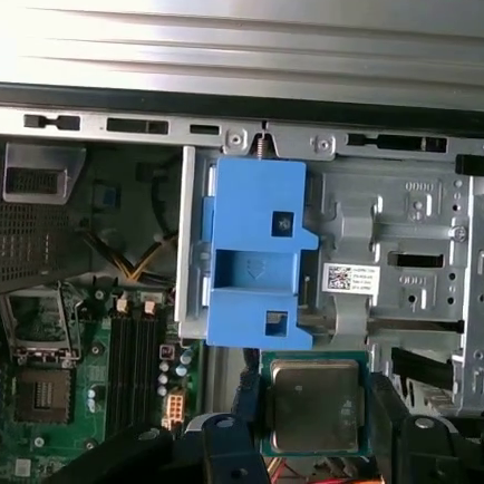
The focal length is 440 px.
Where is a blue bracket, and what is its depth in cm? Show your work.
Location: (258, 235)
Opposite edges: (256, 347), (264, 159)
Size in pixels = sqrt((264 - 256)**2 + (347 - 159)**2) = 188 px
Physical size ~ 8.1 cm
Distance from the camera = focal length * physical size / size in pixels = 440 * 8.1 / 188 = 19.0 cm
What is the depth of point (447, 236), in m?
0.201
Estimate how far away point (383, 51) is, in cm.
36.3
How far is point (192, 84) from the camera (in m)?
0.360
